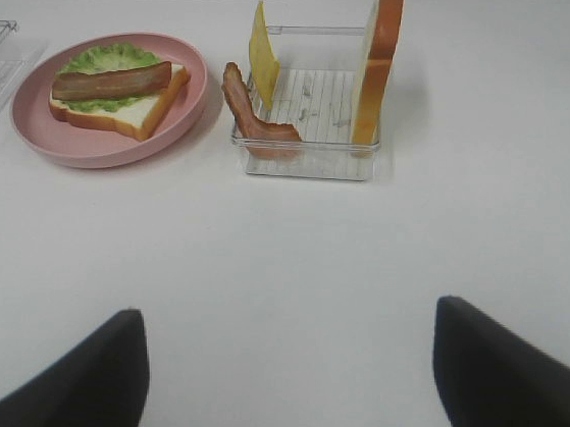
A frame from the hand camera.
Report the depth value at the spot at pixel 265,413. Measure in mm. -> about 345 mm
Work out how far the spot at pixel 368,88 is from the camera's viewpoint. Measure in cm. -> about 43.2 cm
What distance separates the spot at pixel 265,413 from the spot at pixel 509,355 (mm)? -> about 282 mm
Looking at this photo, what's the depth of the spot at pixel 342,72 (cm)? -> about 58.0 cm
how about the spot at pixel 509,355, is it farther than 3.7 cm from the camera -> yes
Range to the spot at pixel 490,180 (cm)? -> about 46.4 cm
